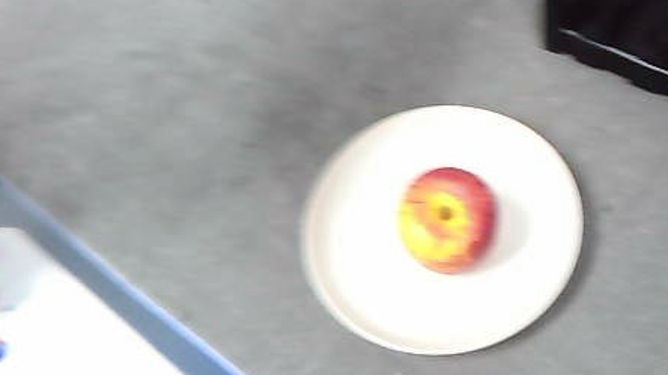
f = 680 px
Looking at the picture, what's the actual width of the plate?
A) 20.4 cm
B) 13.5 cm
A) 20.4 cm
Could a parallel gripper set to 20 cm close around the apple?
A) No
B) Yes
B) Yes
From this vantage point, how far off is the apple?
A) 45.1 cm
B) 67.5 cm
A) 45.1 cm
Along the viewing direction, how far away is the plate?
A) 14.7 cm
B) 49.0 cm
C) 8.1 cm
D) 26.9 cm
B) 49.0 cm
